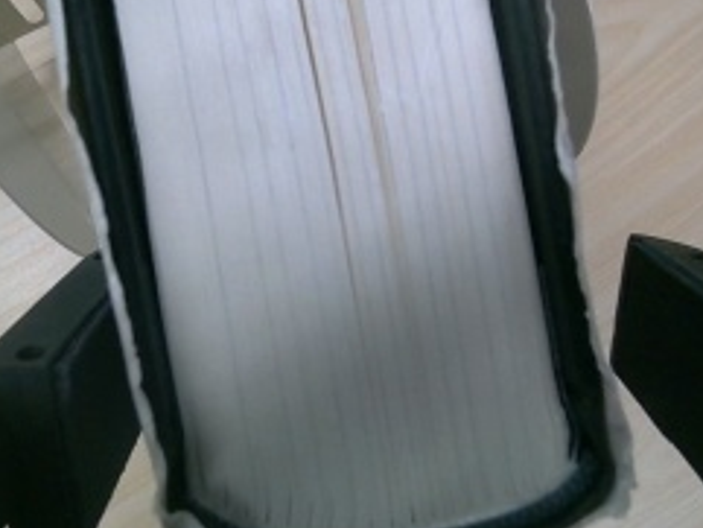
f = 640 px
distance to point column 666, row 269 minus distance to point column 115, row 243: 34 mm
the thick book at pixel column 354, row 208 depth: 57 mm
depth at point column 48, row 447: 66 mm
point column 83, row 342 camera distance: 71 mm
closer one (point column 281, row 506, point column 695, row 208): point column 281, row 506
